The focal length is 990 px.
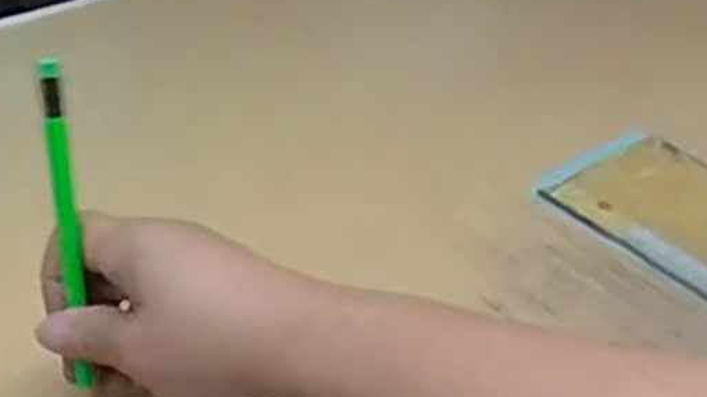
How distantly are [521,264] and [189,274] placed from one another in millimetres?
197

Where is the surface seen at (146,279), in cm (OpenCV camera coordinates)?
(-6.9, 2.7, 33.3)

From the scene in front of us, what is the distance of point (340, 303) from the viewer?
319mm

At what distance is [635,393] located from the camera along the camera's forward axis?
26.4cm

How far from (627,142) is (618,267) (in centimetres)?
11.0

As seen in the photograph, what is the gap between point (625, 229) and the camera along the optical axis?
0.49 meters

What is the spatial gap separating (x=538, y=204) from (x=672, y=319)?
9.6cm

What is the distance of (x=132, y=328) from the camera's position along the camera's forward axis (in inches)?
12.94

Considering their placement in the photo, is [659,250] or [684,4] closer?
[659,250]

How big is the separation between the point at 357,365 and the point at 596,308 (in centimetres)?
18.1

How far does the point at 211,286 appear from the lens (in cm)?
32.7

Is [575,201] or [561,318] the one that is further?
[575,201]

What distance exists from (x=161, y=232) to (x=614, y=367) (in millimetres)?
159

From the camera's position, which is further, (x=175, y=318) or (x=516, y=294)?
(x=516, y=294)

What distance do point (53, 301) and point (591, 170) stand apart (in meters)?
0.30

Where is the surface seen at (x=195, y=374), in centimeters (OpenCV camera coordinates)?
(-5.1, 5.7, 32.3)

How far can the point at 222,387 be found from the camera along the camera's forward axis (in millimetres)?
322

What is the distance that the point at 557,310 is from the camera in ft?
1.47

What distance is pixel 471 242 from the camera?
48.6 cm

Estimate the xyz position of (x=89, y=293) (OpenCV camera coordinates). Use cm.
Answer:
(-9.5, 3.4, 35.8)

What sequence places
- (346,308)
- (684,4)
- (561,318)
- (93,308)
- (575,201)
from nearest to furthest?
(346,308) < (93,308) < (561,318) < (575,201) < (684,4)

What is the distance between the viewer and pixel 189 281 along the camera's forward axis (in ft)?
1.08

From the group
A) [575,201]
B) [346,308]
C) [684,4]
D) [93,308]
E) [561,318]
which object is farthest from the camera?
[684,4]
